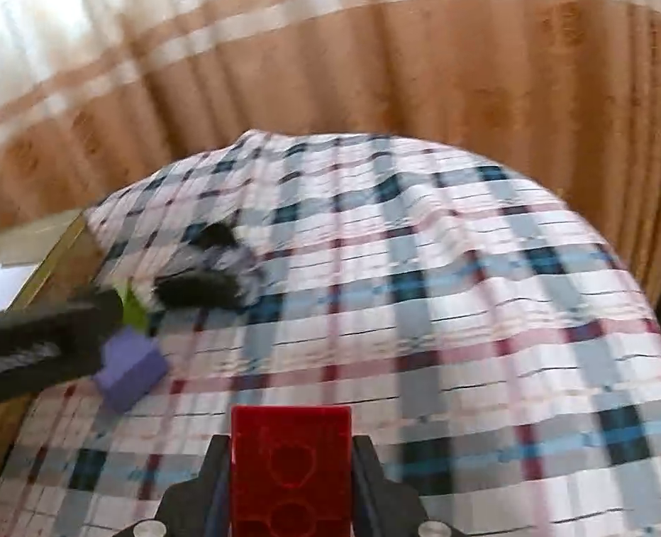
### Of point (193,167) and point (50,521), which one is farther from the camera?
point (193,167)

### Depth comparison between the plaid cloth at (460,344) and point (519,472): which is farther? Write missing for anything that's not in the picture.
plaid cloth at (460,344)

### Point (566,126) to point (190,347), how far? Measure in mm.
700

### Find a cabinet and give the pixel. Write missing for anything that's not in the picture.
missing

